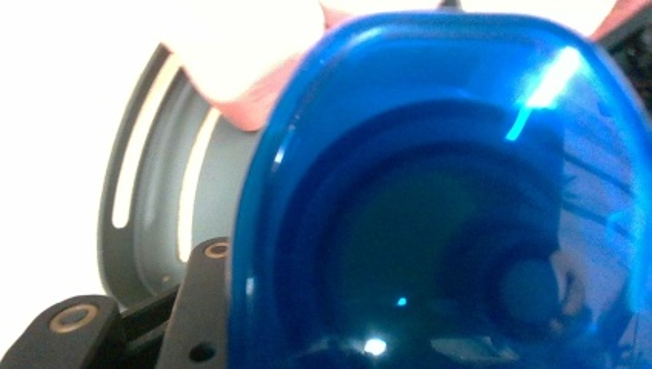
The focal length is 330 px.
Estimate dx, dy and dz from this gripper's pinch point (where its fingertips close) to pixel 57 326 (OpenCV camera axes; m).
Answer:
(-0.055, 0.017, -0.057)

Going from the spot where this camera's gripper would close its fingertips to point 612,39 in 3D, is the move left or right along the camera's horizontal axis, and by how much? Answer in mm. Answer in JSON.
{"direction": "right", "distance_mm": 112}

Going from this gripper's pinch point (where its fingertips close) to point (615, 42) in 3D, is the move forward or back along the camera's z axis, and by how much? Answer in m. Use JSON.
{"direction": "forward", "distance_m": 0.029}

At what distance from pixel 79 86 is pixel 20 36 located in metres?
0.055

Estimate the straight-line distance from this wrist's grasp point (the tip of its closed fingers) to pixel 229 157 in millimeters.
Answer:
130

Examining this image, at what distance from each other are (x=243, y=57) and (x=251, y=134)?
7.6 cm

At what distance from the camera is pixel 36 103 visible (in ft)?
0.732

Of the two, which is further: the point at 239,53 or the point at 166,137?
the point at 166,137

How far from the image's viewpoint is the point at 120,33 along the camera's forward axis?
0.229m

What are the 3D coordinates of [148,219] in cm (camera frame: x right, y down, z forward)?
(-11.3, 2.2, 21.2)

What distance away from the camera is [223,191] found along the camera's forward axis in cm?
21.5

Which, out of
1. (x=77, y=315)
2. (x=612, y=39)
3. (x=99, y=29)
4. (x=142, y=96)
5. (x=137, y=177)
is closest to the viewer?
(x=77, y=315)

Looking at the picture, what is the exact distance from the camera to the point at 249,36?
0.145 m

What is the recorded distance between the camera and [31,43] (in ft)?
0.747

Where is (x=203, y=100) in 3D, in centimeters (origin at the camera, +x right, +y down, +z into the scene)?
(-8.0, -5.5, 22.0)

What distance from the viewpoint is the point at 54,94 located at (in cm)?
22.4

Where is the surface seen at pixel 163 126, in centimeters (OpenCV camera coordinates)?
(-10.4, -3.7, 21.6)

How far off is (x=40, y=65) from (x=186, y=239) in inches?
6.23

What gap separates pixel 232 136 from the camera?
219 millimetres

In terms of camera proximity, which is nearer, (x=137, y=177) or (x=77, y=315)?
(x=77, y=315)

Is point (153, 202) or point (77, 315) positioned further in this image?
point (153, 202)

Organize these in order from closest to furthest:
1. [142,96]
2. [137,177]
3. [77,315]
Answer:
[77,315]
[142,96]
[137,177]

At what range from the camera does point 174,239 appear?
0.695 ft

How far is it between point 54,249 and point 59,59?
12.9 centimetres

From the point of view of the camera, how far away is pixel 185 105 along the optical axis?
0.719 feet

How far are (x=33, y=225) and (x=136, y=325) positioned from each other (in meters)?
0.212

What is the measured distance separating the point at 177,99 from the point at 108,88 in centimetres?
5.2
